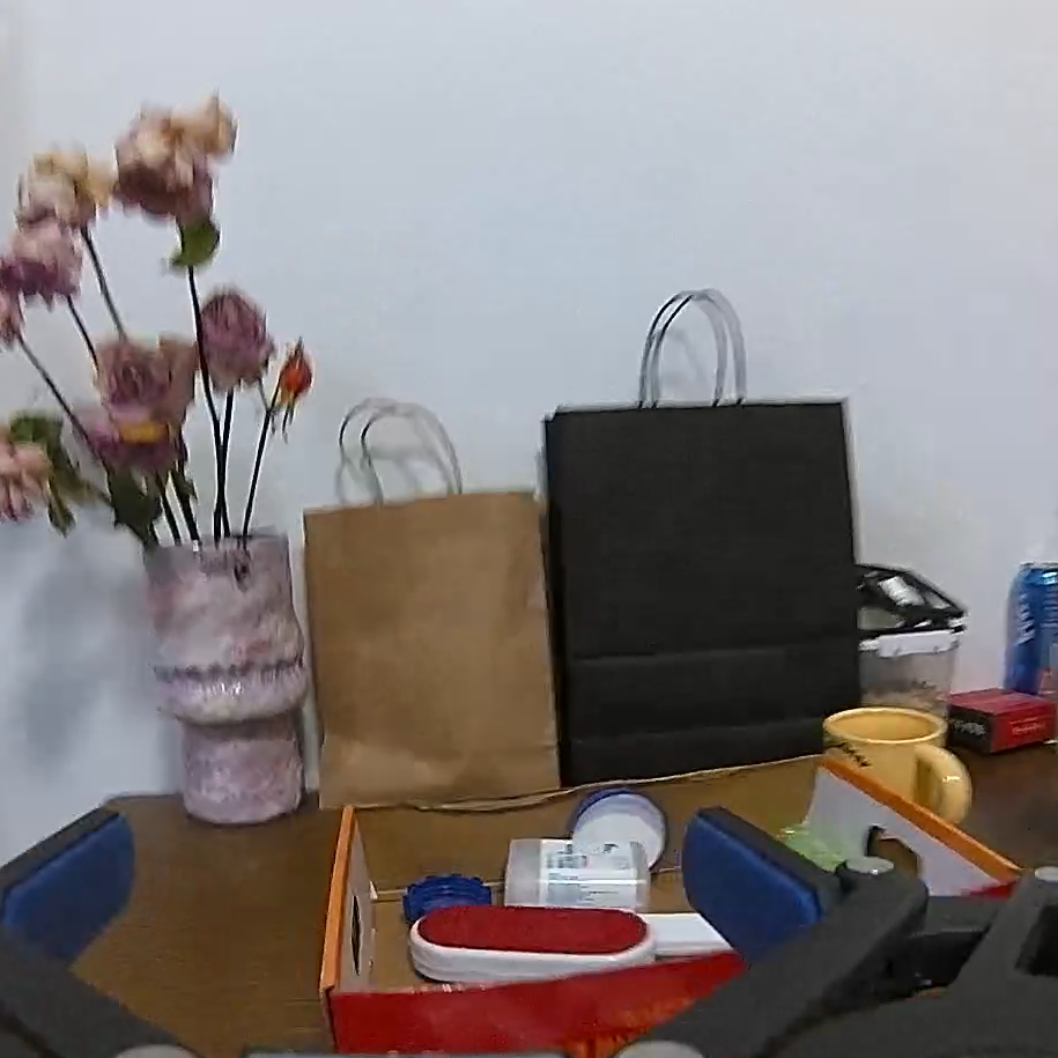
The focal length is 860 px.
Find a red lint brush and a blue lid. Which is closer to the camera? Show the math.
Red lint brush: at (532, 932), depth ≈ 43.1 cm
Blue lid: at (448, 894), depth ≈ 50.0 cm
Depths: 43.1 < 50.0
Answer: red lint brush
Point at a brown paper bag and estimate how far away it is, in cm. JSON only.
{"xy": [428, 643], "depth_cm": 71.9}
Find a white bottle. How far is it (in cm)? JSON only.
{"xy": [578, 874], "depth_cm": 46.7}
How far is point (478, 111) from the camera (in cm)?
72.2
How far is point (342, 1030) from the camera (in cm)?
31.3
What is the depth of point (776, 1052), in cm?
6.3
